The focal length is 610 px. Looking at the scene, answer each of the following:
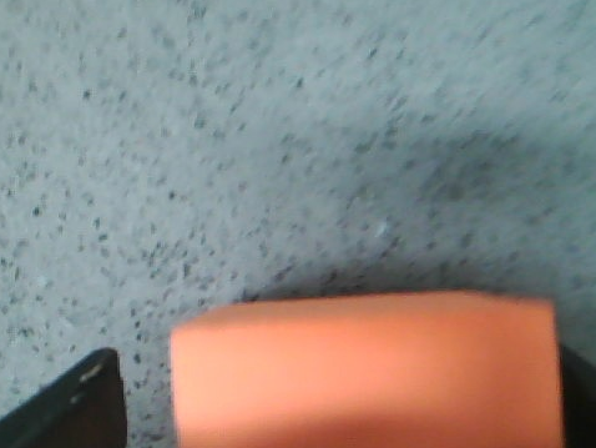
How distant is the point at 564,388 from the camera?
0.095 metres

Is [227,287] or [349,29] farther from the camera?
[349,29]

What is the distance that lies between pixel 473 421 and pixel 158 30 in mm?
145

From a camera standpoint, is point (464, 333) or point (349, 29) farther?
point (349, 29)

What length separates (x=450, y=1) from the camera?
7.50 inches

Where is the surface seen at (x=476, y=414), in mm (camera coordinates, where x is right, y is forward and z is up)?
(26, 90, -28)

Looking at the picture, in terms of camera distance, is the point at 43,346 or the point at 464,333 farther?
the point at 43,346

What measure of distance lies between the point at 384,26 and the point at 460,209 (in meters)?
0.061

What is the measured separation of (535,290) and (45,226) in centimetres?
13.5

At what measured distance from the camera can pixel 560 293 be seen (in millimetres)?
169

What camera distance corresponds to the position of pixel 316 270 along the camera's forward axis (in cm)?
16.9

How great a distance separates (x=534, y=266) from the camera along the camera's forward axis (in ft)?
0.560

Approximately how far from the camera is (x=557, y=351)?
0.098 meters

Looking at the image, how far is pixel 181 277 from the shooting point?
0.550 feet

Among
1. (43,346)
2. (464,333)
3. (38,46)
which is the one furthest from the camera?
(38,46)

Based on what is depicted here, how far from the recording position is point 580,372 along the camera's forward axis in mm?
95

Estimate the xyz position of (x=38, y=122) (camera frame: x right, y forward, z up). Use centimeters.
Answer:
(-7.3, 17.7, 2.8)

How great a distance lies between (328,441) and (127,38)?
0.139 m

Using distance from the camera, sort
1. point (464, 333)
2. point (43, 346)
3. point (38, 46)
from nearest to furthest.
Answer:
point (464, 333)
point (43, 346)
point (38, 46)

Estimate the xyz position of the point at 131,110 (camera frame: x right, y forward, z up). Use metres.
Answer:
(-0.048, 0.179, 0.033)

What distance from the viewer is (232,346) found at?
0.309 ft

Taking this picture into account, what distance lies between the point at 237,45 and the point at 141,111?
0.035 metres
